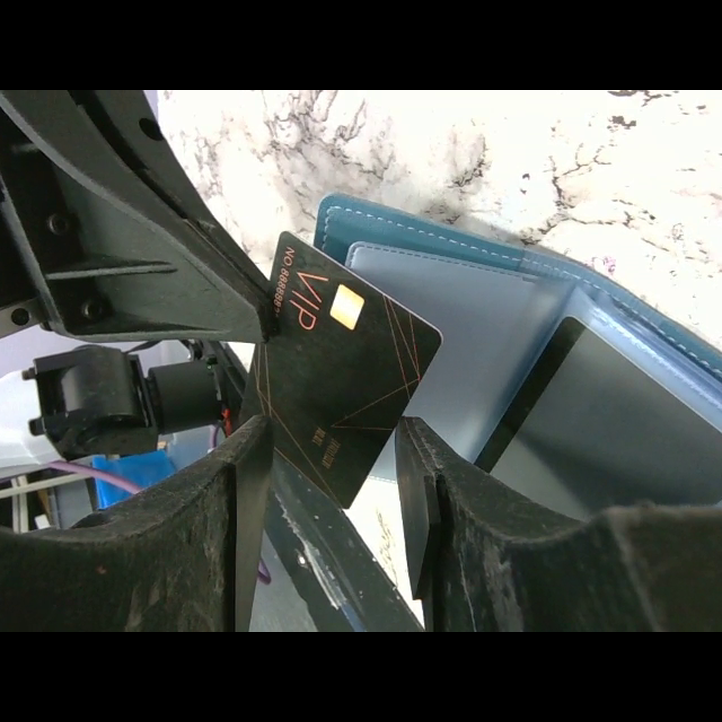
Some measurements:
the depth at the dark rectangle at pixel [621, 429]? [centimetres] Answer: Around 12.3 centimetres
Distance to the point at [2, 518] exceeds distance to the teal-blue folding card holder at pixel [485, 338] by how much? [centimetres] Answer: Around 203.2 centimetres
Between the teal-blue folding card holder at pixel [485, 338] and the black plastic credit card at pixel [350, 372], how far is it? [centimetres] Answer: Around 4.0 centimetres
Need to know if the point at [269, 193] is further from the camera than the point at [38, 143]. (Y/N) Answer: Y
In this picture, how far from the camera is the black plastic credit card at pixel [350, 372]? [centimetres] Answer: Around 14.2 centimetres
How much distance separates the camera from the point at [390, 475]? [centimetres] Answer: Around 16.9 centimetres
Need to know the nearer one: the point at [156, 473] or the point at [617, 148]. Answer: The point at [617, 148]
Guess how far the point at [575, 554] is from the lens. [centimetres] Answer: Around 3.8 centimetres
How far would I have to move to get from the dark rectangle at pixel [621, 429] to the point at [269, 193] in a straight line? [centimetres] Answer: Around 26.2 centimetres
